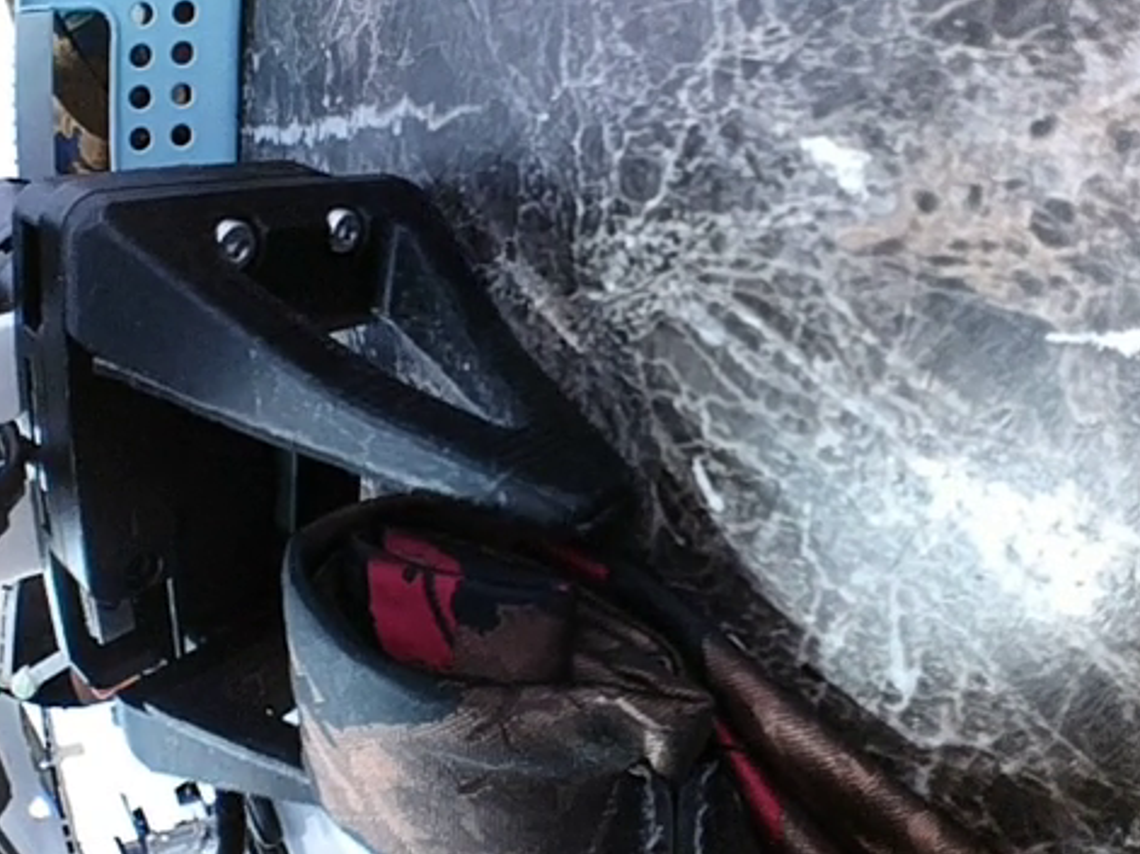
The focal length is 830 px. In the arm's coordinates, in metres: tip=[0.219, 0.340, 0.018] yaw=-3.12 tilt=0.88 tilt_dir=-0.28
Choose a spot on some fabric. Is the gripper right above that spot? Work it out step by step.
Fabric: pixel (485, 668)
Going straight down, the gripper lands at: (672, 801)
Error right in the picture ≈ -0.015 m
Error up in the picture ≈ 0.018 m
Picture right, in the arm's axes = (cos(yaw), sin(yaw)) = (cos(-3.12), sin(-3.12)) = (-1.000, -0.022)
Picture up, in the arm's axes = (-sin(yaw), cos(yaw)) = (0.022, -1.000)
Move = error right × picture right + error up × picture up = -0.015 × (-1.000, -0.022) + 0.018 × (0.022, -1.000) = (0.015, -0.018) m
Goal = tip + move = (0.219, 0.340) + (0.015, -0.018) = (0.234, 0.322) m
Distance to move = √(0.015² + (-0.018)²) = 0.023 m
Lined up (within 0.02 m)? 0.023 ≥ 0.02, so no
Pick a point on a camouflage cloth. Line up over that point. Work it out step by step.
Camouflage cloth: pixel (81, 39)
Going straight down, the gripper lands at: (672, 801)
Error right in the picture ≈ -0.241 m
Error up in the picture ≈ 0.138 m
Picture right, in the arm's axes = (cos(yaw), sin(yaw)) = (cos(-3.12), sin(-3.12)) = (-1.000, -0.022)
Picture up, in the arm's axes = (-sin(yaw), cos(yaw)) = (0.022, -1.000)
Move = error right × picture right + error up × picture up = -0.241 × (-1.000, -0.022) + 0.138 × (0.022, -1.000) = (0.244, -0.133) m
Goal = tip + move = (0.219, 0.340) + (0.244, -0.133) = (0.463, 0.207) m
Distance to move = √(0.244² + (-0.133)²) = 0.278 m
Lined up already (within 0.02 m)? 0.278 ≥ 0.02, so no
